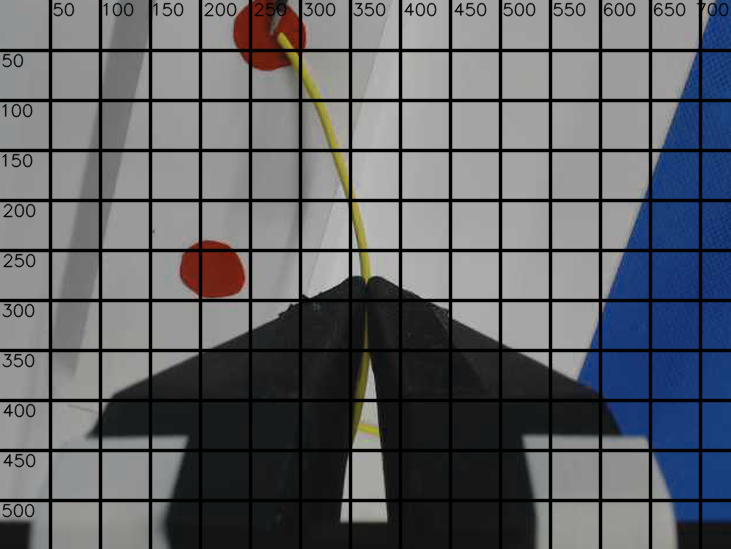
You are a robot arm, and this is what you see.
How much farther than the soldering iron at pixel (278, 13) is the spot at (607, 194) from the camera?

0.045 m

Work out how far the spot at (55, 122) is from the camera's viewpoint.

0.195 m

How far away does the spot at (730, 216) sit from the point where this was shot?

0.225 m

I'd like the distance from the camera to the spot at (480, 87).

0.204 m

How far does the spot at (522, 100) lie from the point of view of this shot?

0.206 m

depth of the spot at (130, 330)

0.193 m

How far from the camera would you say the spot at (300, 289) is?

0.193 m

